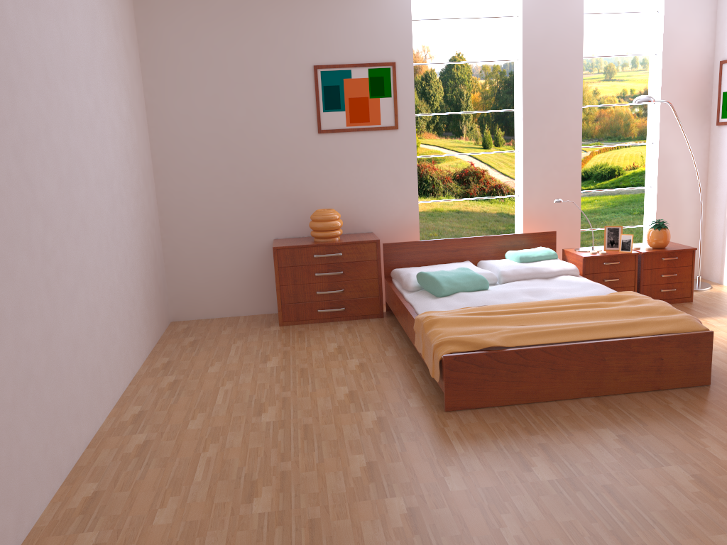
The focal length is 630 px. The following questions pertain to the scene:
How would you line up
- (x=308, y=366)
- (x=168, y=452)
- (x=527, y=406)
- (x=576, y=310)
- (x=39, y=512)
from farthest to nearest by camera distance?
1. (x=308, y=366)
2. (x=576, y=310)
3. (x=527, y=406)
4. (x=168, y=452)
5. (x=39, y=512)

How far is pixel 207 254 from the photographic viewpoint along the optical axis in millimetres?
5079

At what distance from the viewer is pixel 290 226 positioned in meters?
5.11

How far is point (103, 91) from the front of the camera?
3720mm

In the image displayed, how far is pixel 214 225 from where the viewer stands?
5.04 m

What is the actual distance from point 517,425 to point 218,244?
2982 mm

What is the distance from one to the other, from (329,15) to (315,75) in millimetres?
456

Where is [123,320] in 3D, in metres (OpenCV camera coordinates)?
(-1.44, 0.29, 3.79)

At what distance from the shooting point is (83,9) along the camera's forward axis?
3.46m

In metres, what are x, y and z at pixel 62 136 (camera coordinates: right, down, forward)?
(-1.43, -0.64, 2.98)

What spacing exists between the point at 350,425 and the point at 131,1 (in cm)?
354

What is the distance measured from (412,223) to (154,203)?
2.06m

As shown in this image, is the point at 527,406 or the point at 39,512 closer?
the point at 39,512

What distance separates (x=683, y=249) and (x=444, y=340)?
2.58m

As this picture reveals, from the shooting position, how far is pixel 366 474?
103 inches

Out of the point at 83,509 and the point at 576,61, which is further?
the point at 576,61

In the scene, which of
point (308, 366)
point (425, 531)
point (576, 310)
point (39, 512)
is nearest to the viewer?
point (425, 531)

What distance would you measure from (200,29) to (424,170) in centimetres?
323

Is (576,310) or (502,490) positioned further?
(576,310)

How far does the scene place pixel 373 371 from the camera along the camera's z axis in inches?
149

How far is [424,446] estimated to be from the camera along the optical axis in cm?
283

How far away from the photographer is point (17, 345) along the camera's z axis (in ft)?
7.72

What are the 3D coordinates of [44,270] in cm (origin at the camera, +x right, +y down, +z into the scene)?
(-135, -1, 266)
